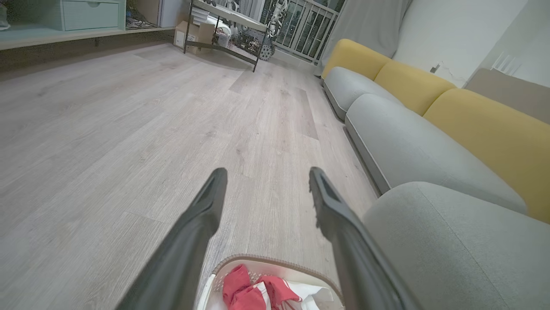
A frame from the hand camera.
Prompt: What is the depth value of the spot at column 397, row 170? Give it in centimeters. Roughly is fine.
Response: 101 cm

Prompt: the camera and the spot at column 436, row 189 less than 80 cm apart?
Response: yep

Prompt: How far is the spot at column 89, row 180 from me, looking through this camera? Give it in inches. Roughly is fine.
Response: 25 in

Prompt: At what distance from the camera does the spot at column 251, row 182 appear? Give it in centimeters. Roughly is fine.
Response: 88 cm

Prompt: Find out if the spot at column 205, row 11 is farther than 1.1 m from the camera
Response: yep

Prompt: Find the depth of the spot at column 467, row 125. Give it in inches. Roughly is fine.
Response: 53 in

